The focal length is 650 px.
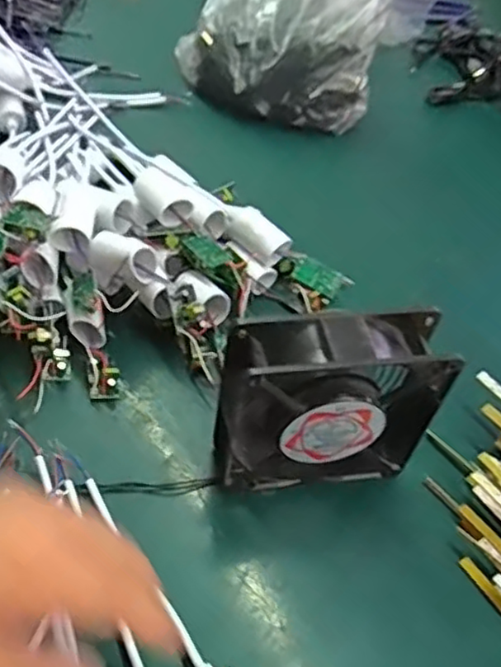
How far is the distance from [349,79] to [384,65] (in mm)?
162

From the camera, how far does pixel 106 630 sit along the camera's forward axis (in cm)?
31.2

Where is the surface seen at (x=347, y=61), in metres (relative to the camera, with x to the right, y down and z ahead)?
(0.088, -0.253, 0.667)

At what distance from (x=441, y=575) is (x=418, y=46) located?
2.162ft

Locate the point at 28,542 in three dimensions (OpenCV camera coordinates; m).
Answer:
(-0.084, 0.079, 0.229)

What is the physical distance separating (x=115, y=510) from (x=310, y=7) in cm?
52.4

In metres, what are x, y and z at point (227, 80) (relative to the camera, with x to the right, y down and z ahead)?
(-0.027, -0.251, 0.696)

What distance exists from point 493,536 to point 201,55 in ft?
1.827

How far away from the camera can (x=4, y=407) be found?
43.0 centimetres

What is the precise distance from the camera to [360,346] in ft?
1.137

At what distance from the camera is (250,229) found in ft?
1.691

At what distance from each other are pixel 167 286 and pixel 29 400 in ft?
0.411

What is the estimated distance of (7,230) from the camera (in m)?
0.450

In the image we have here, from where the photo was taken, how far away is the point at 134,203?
51.8 centimetres

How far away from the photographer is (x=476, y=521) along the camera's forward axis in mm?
402

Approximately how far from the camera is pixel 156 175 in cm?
52.2

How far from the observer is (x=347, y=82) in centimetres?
67.3
